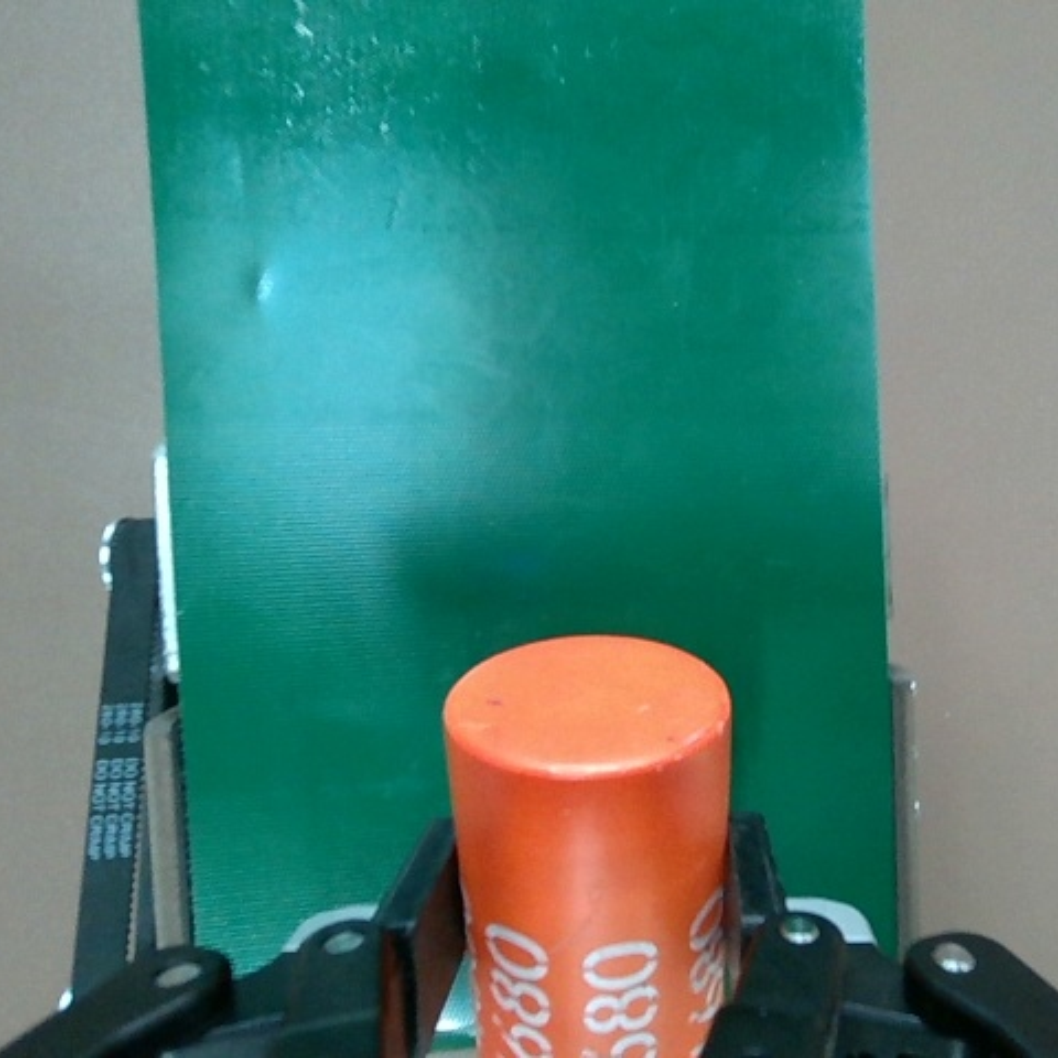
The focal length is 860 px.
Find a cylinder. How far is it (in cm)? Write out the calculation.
Pixel: (589, 847)
Edges: (457, 853), (730, 842)
Size in the image = √((730 - 457)² + (853 - 842)²) = 273 px
Actual size ≈ 4.2 cm
Depth = focal length × actual size / size in the image = 860 × 4.2 / 273 = 13.2 cm
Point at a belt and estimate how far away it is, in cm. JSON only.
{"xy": [514, 397], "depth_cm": 17.8}
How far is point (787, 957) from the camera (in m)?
0.110
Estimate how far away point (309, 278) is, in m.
0.173
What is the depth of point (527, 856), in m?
0.123
